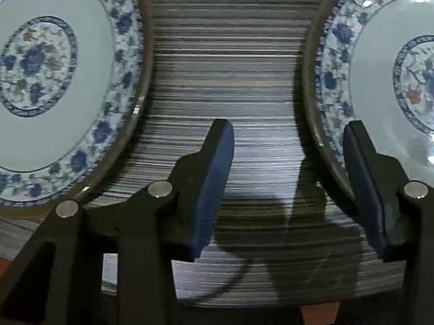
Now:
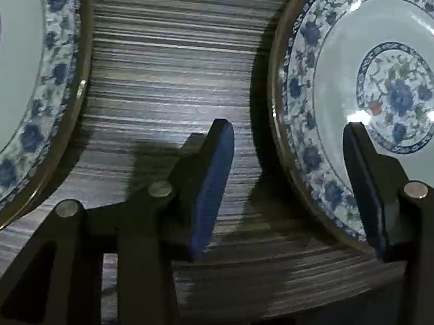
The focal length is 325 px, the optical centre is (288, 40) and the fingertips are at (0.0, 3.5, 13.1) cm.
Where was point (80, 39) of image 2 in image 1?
[143, 52]
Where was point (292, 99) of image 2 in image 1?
[327, 90]
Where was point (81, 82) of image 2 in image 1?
[143, 88]
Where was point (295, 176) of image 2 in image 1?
[333, 162]
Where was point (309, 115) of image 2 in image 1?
[345, 104]
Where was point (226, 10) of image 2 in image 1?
[269, 22]
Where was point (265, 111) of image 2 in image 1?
[303, 105]
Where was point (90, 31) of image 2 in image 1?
[151, 47]
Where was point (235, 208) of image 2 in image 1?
[287, 192]
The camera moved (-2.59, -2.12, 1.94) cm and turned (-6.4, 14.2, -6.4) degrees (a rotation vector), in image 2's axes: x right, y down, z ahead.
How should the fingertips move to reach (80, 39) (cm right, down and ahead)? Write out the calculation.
Match in image 1: (143, 52)
Lens distortion: noticeable, but triangulation still works here
Corrected for the turn = (143, 52) rotated by (6.4, -14.2, 6.4) degrees = (32, -10)
Disparity in y = -10 − 39 = -49 px
Pixels from centre = -10 − 40 = -50 px
Depth = (focal length × move down − pixels from centre × move ahead) ÷ disparity = (325 × (-2.12) − (-50) × 1.94) ÷ (-49) = (-689 − (-97)) ÷ (-49) = -592 ÷ (-49) = 12.1 cm
Right of the camera ≈ -9.1 cm
Down from the camera ≈ 0.0 cm
From the fingertips = (right, down, depth) − fingertips = (-9.1, 0.0, 12.1) − (0.0, 3.5, 13.1) = (-9.1, -3.5, -1.0) cm
Would the fingertips close on that exact spot? no
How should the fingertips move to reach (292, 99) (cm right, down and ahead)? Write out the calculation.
Match in image 1: (327, 90)
Lens distortion: small
Corrected for the turn = (327, 90) rotated by (6.4, -14.2, 6.4) degrees = (242, 53)
Disparity in x = 242 − 292 = -50 px
Pixels from centre = 242 − 288 = -46 px
Depth = (focal length × move right − pixels from centre × move ahead) ÷ disparity = (325 × (-2.59) − (-46) × 1.94) ÷ (-50) = (-841.75 − (-89.24)) ÷ (-50) = -752.51 ÷ (-50) = 15.1 cm
Right of the camera = (x − centre x) × depth ÷ focal length = (292 − 288) × 15.1 ÷ 325 = 0.2 cm
Down from the camera = (y − centre y) × depth ÷ focal length = (99 − 40) × 15.1 ÷ 325 = 2.7 cm
From the fingertips = (right, down, depth) − fingertips = (0.2, 2.7, 15.1) − (0.0, 3.5, 13.1) = (0.2, -0.8, 2.0) cm
Would the fingertips close on that exact spot? no
